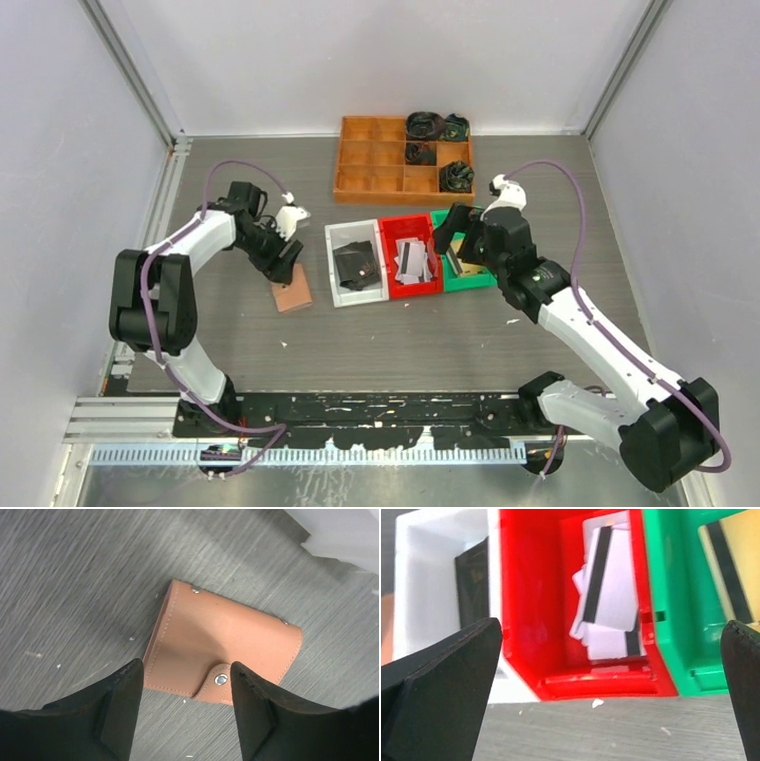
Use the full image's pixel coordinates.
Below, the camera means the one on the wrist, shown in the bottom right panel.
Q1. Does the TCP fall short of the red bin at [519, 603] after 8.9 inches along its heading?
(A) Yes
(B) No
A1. (B)

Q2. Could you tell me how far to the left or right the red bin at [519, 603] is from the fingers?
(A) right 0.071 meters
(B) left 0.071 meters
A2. (B)

